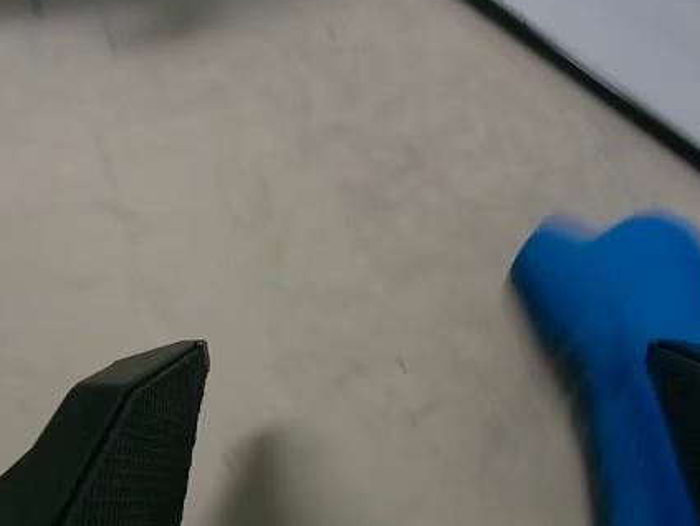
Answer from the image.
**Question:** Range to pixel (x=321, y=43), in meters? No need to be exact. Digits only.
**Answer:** 0.21

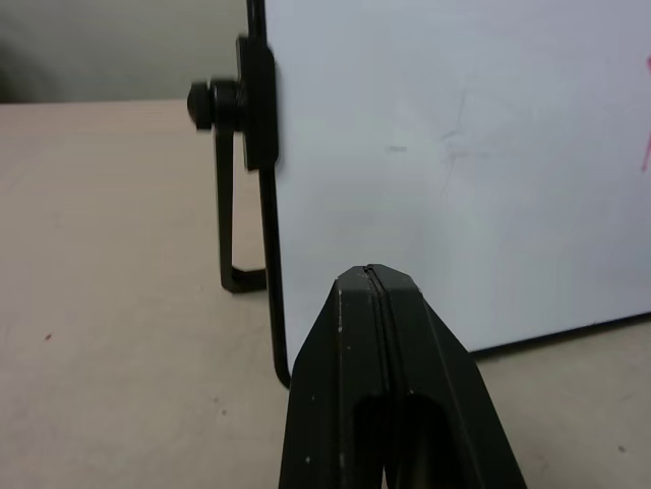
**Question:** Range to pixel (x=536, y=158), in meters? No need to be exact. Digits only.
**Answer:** 0.14

